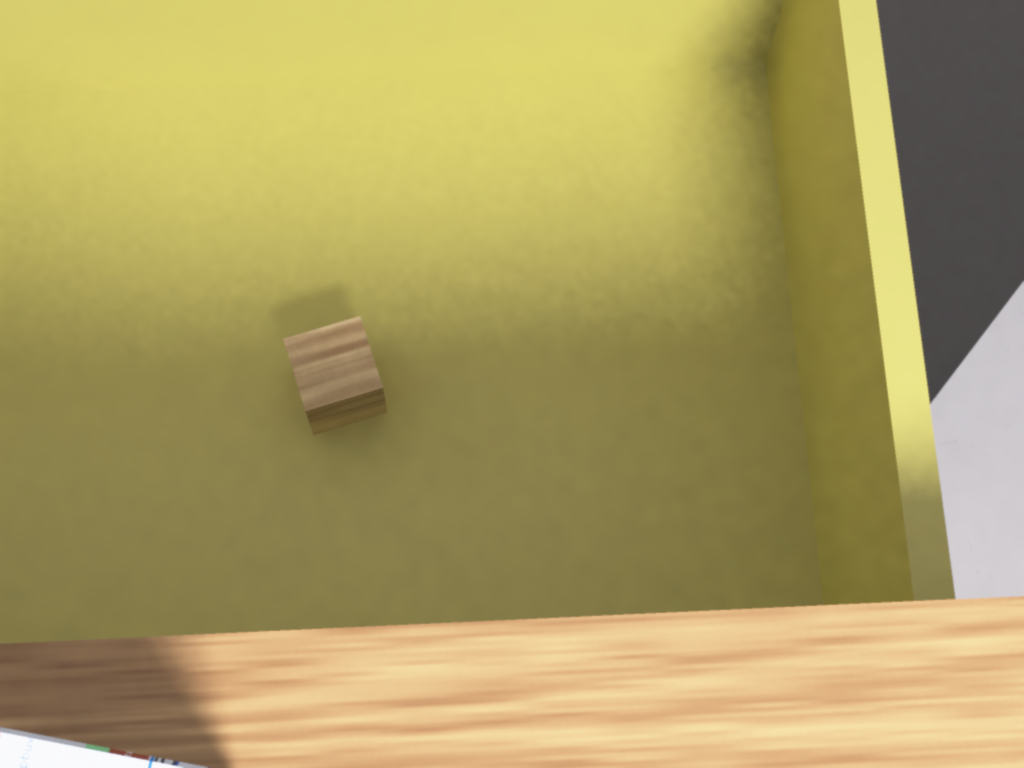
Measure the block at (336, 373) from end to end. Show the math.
Physical span: about 2.5 cm
Edges: (322, 327), (351, 422)
Span in the image = sqrt((351 - 322)^2 + (422 - 327)^2) = 99 px
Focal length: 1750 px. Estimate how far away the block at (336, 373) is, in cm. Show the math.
Depth = focal length * physical span / span in the image = 1750 * 2.5 / 99 = 44.2 cm
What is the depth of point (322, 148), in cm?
45.9
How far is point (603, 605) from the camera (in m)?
0.420
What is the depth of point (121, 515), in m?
0.426
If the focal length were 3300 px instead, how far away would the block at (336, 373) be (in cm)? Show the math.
Depth = focal length * physical span / span in the image = 3300 * 2.5 / 99 = 83.3 cm
